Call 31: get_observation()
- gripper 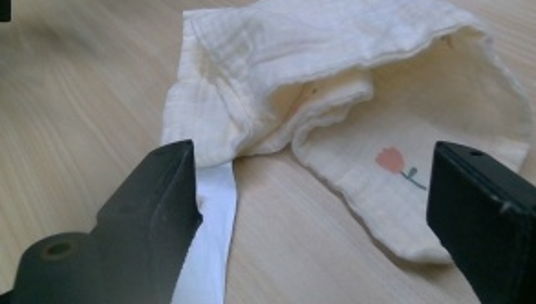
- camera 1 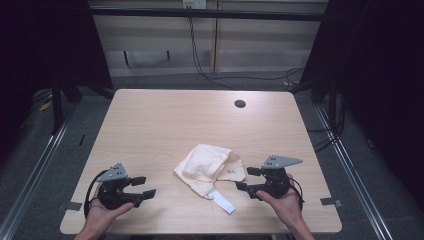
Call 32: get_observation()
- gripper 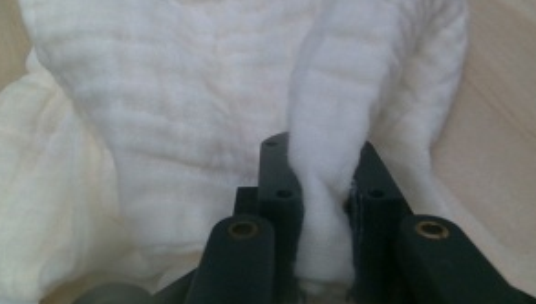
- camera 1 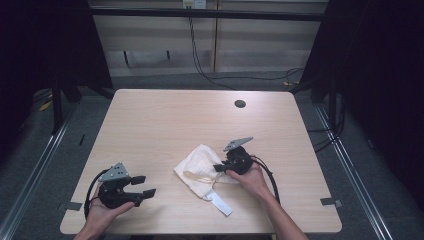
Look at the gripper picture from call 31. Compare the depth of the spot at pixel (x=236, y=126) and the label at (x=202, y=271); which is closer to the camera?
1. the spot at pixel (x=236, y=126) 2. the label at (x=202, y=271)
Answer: 2.
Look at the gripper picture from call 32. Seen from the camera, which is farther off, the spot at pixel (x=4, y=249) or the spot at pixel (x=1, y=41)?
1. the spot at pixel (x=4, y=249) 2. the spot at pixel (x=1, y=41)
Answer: 2.
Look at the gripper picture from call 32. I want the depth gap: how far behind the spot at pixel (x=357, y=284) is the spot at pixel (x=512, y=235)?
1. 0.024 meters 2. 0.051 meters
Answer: 1.
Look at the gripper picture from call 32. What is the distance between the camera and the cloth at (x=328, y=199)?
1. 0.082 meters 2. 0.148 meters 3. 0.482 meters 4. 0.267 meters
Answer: 1.
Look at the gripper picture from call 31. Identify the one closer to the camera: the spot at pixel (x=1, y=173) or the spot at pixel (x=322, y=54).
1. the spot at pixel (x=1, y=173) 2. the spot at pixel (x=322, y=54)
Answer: 2.
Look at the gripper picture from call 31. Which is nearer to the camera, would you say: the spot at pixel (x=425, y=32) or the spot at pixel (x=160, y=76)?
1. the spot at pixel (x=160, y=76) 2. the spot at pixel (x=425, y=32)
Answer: 2.
